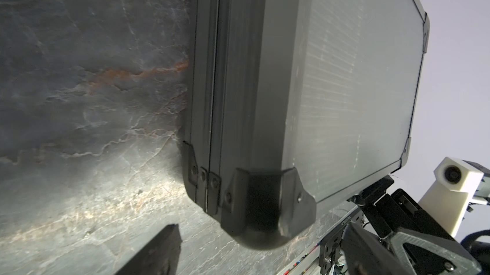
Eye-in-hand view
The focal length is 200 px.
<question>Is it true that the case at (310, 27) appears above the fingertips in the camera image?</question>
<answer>Yes.</answer>
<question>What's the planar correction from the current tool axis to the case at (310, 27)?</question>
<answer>You'd move 2.7 cm to the right and 8.4 cm up.</answer>
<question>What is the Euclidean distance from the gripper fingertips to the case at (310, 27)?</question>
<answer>10.1 cm in a straight line.</answer>
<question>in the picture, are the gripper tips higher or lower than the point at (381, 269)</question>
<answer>In the picture, the gripper tips appear higher than the point at (381, 269).</answer>
